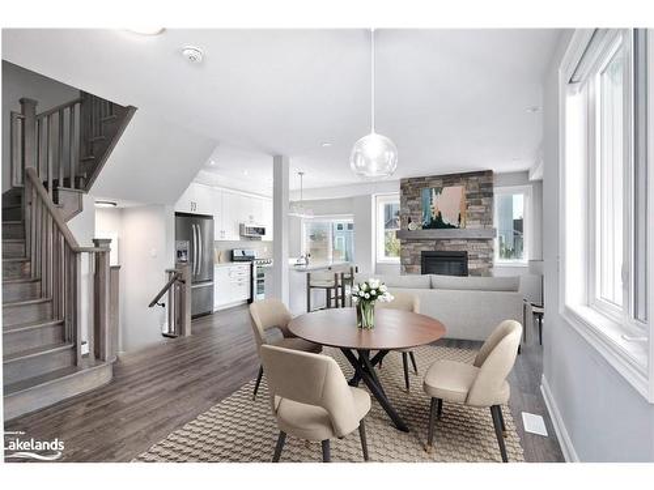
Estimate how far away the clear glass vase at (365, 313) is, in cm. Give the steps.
Opposite edges: (365, 301), (365, 328)
Physical size: about 19.3 cm
Apparent size = 328 - 301 = 27 px
Focal length: about 320 px
Distance from the camera = focal length * physical size / apparent size = 320 * 19.3 / 27 = 228.7 cm
